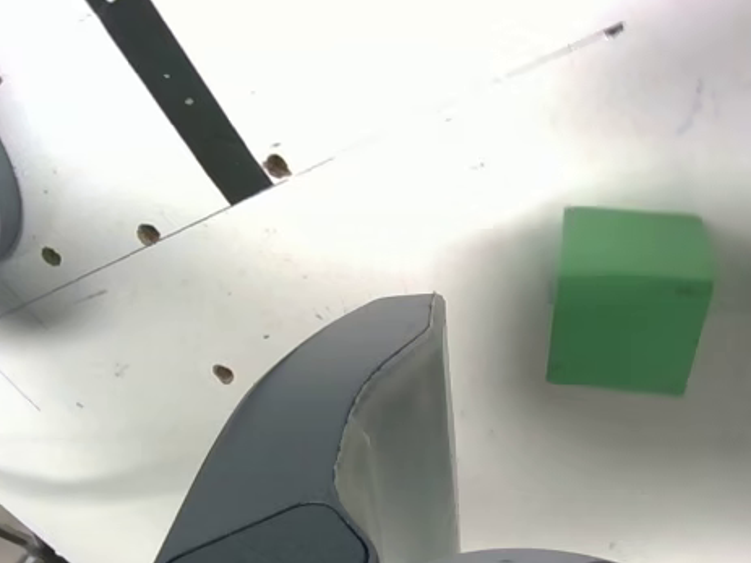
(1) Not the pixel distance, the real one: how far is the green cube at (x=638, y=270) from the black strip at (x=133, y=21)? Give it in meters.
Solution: 0.167 meters.
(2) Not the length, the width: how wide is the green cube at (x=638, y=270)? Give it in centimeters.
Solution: 3.9 centimeters.
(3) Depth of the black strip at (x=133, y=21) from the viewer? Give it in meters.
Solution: 0.190 meters.
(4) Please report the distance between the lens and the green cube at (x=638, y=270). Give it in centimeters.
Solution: 16.6 centimeters.
